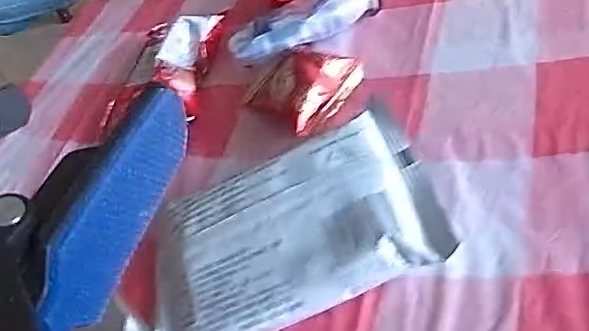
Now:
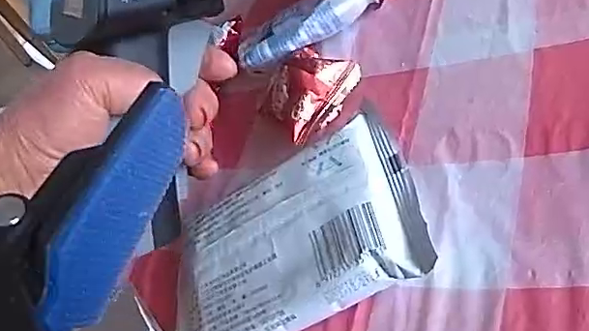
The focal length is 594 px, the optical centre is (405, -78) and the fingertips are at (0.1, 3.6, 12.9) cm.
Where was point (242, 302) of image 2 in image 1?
[242, 288]
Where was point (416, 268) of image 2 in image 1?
[434, 254]
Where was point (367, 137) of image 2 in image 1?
[375, 132]
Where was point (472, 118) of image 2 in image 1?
[478, 120]
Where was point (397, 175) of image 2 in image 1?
[410, 168]
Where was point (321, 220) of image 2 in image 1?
[333, 207]
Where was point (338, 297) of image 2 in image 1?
[353, 283]
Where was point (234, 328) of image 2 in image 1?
[232, 315]
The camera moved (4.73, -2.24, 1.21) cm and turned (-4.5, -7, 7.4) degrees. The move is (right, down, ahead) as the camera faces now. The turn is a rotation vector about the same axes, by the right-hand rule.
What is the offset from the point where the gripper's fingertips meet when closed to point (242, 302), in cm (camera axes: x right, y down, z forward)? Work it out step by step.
In image 1: (242, 288)
Lens distortion: too large to triangulate
Estimated depth ≈ 20.5 cm
Right of the camera ≈ -6.9 cm
Down from the camera ≈ 16.0 cm
Offset = (right, down, depth) − fingertips = (-6.9, 16.0, 20.5) − (0.1, 3.6, 12.9) = (-7.0, 12.4, 7.6) cm
Between the fingers? no
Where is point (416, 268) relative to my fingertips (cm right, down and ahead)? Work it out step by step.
In image 1: (434, 254)
Lens distortion: significant, but it mostly cancels in the depth
Corrected for the turn = (434, 254) rotated by (4.5, 7, -7.4) degrees = (544, 190)
Shift in x = 544 − 416 = 128 px
Pixels from centre = 544 − 405 = 139 px
Depth = (focal length × move right − pixels from centre × move ahead) ÷ shift = (594 × 4.73 − 139 × 1.21) ÷ 128 = (2809.62 − 168.19) ÷ 128 = 2641.43 ÷ 128 = 20.6 cm
Right of the camera ≈ 0.4 cm
Down from the camera ≈ 13.7 cm
Offset = (right, down, depth) − fingertips = (0.4, 13.7, 20.6) − (0.1, 3.6, 12.9) = (0.3, 10.1, 7.7) cm
Between the fingers? no
